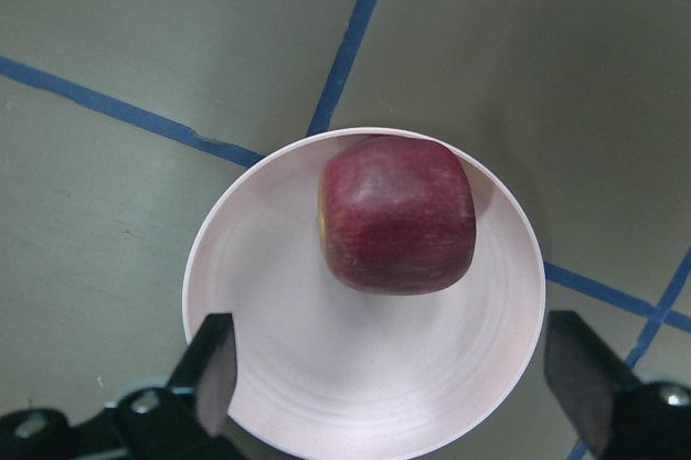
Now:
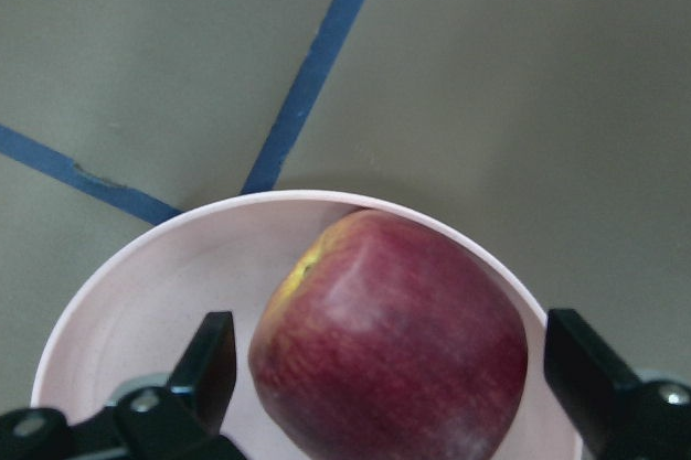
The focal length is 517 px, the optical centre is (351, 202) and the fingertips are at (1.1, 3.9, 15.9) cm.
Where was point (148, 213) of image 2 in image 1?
[243, 159]
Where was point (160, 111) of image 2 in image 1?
[246, 89]
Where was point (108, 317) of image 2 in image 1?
[225, 230]
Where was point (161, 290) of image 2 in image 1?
[256, 210]
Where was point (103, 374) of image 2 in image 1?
[221, 272]
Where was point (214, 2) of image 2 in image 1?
[276, 13]
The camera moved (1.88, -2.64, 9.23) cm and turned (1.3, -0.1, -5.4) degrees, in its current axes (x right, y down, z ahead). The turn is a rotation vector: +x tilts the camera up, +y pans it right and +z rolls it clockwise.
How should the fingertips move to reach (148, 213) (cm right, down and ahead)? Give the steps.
In image 1: (243, 159)
Lens distortion: small
With the camera's turn undone = (243, 159) rotated by (-1.3, 0.1, 5.4) degrees = (248, 161)
Parallax in x = 248 - 148 = 100 px
Pixels from centre = 248 - 351 = -103 px
Depth = (focal length × move right - pixels from centre × move ahead) / parallax = (517 × 1.88 - (-103) × 9.23) / 100 = (971.96 - (-950.69)) / 100 = 1922.65 / 100 = 19.2 cm
Right of the camera = (x - centre x) × depth / focal length = (148 - 351) × 19.2 / 517 = -7.5 cm
Down from the camera = (y - centre y) × depth / focal length = (213 - 202) × 19.2 / 517 = 0.4 cm
Offset = (right, down, depth) - fingertips = (-7.5, 0.4, 19.2) - (1.1, 3.9, 15.9) = (-8.6, -3.5, 3.3) cm
Between the fingers? no
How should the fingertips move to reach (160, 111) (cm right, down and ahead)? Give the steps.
In image 1: (246, 89)
Lens distortion: small
With the camera's turn undone = (246, 89) rotated by (-1.3, 0.1, 5.4) degrees = (258, 92)
Parallax in x = 258 - 160 = 98 px
Pixels from centre = 258 - 351 = -93 px
Depth = (focal length × move right - pixels from centre × move ahead) / parallax = (517 × 1.88 - (-93) × 9.23) / 98 = (971.96 - (-858.39)) / 98 = 1830.35 / 98 = 18.7 cm
Right of the camera = (x - centre x) × depth / focal length = (160 - 351) × 18.7 / 517 = -6.9 cm
Down from the camera = (y - centre y) × depth / focal length = (111 - 202) × 18.7 / 517 = -3.3 cm
Offset = (right, down, depth) - fingertips = (-6.9, -3.3, 18.7) - (1.1, 3.9, 15.9) = (-8.0, -7.2, 2.8) cm
Between the fingers? no
